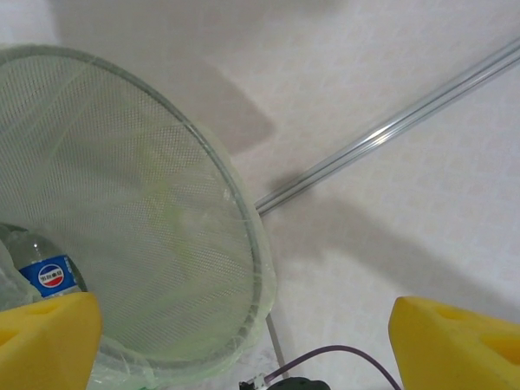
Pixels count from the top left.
Is the gripper to the right or left of the blue label at (50, 275) in the image?
right
gripper goes 0.1 m forward, fingertips past the blue label at (50, 275)? Write 1 for yes and 0 for no.
0
